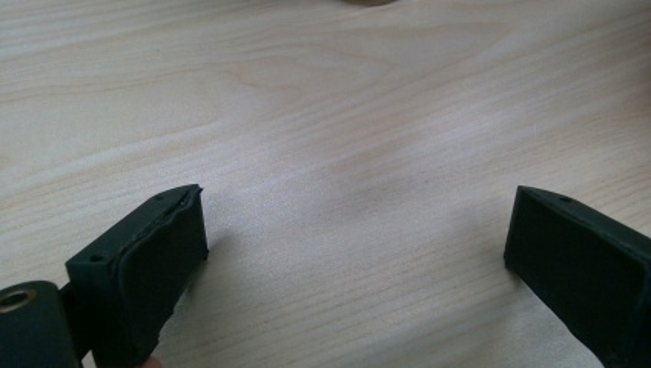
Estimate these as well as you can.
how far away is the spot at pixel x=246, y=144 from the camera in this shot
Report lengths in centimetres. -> The depth of the spot at pixel x=246, y=144 is 11.9 centimetres.
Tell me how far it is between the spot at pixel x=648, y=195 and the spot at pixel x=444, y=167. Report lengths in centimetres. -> The spot at pixel x=648, y=195 and the spot at pixel x=444, y=167 are 6.8 centimetres apart.
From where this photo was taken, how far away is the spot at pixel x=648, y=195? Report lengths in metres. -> From the viewpoint of this photo, the spot at pixel x=648, y=195 is 0.111 metres away.
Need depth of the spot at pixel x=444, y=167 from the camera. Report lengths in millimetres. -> Seen from the camera, the spot at pixel x=444, y=167 lies at a depth of 116 millimetres.
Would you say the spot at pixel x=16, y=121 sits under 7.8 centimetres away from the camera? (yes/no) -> No.
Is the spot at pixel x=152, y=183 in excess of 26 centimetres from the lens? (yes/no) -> No.
